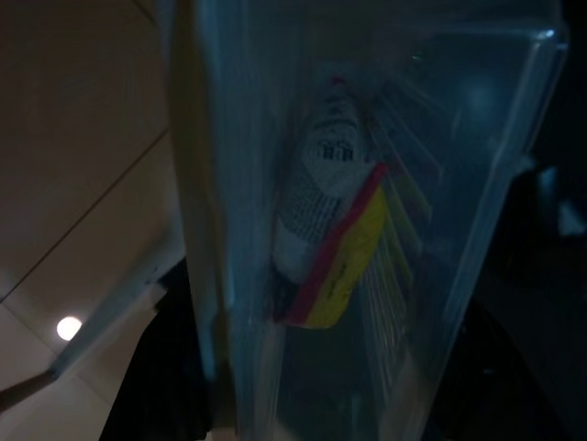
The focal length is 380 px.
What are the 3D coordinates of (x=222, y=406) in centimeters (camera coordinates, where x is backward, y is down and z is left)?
(-7.1, 3.6, 1.5)

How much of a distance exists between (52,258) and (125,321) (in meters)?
0.160

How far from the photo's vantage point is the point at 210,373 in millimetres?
69

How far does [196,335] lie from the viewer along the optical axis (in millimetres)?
68

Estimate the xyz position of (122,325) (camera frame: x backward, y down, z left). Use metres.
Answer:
(-0.641, 0.188, 0.305)

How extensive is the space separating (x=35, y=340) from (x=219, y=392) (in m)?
0.775

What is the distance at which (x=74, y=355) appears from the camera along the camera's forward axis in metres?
0.666

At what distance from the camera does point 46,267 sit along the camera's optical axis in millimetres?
629

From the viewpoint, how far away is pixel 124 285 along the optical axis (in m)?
0.622

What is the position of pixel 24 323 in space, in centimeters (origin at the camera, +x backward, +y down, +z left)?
(-65.9, 19.1, 49.0)

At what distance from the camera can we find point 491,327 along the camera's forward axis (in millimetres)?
70

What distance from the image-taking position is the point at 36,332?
0.661m

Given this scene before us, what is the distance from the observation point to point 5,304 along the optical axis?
0.652 meters

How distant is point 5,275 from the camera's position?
636 millimetres
